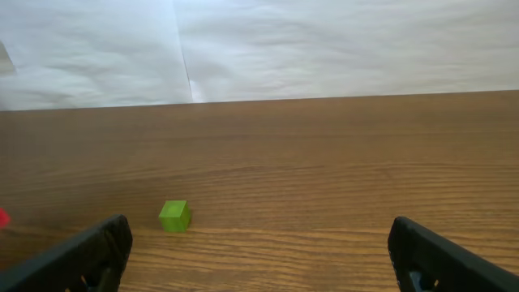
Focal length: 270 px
1. In terms of width, is the green cube located at (x=174, y=216) smaller than 7.3 centimeters? True or false?
true
2. To be horizontally centred in the wrist-camera photo, does the green cube located at (x=174, y=216) need to move right or left?
right
